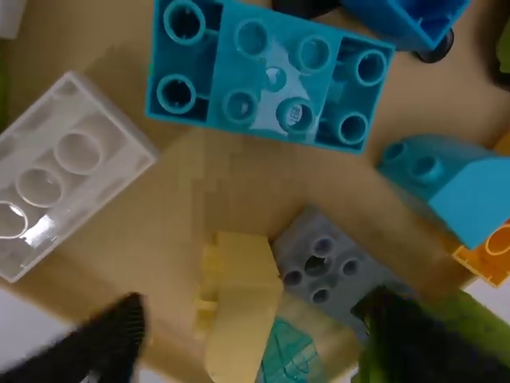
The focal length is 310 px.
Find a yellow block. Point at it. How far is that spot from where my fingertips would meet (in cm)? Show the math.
Where the fingertips would meet: pixel (263, 307), depth ≈ 9.5 cm
Yellow block: pixel (241, 287), depth ≈ 10.0 cm
Forward = object depth − fingertip depth = 10.0 − 9.5 = 0.5 cm
Right of the fingertips ≈ -0.7 cm
Down from the fingertips ≈ -0.5 cm
Total distance = √(forward² + right² + down²) = √(0.5² + (-0.7)² + (-0.5)²) = 1.0 cm
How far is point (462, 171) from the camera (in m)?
0.093
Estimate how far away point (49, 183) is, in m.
0.101
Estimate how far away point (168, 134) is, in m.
0.107
